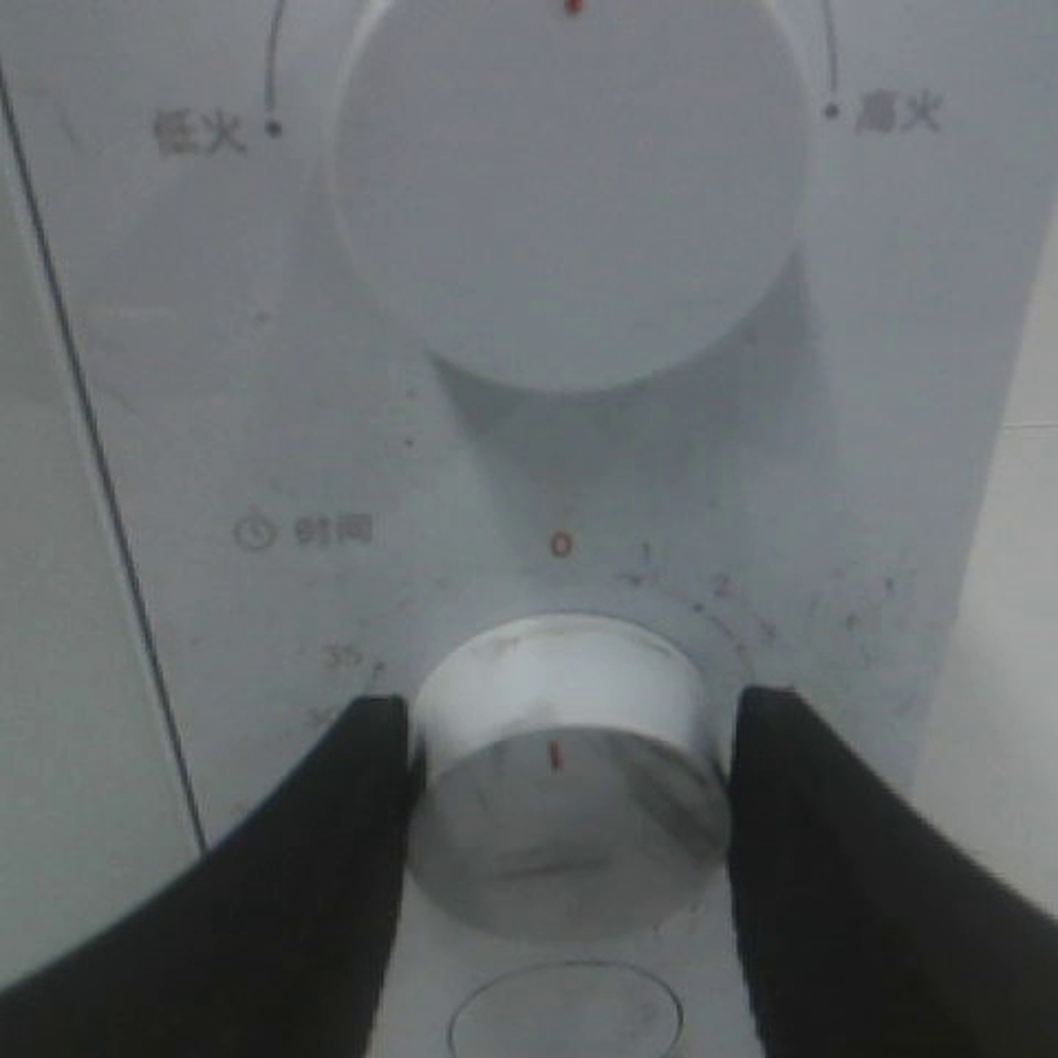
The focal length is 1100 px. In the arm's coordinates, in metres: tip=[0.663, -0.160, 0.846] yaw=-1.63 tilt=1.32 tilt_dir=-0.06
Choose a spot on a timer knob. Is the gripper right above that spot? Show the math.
Timer knob: pixel (567, 827)
Going straight down, the gripper lands at: (564, 772)
Offset right in the picture ≈ 0.000 m
Offset up in the picture ≈ -0.004 m
Picture right, in the arm's axes = (cos(yaw), sin(yaw)) = (cos(-1.63), sin(-1.63)) = (-0.059, -0.998)
Picture up, in the arm's axes = (-sin(yaw), cos(yaw)) = (0.998, -0.059)
Move = offset right * picture right + offset up * picture up = 0.000 * (-0.059, -0.998) + (-0.004) * (0.998, -0.059) = (-0.004, 0.000) m
Goal = tip + move = (0.663, -0.160) + (-0.004, 0.000) = (0.659, -0.160) m
Length of the move = sqrt((-0.004)^2 + 0.000^2) = 0.004 m
Lined up (within 0.02 m)? 0.004 < 0.02, so yes
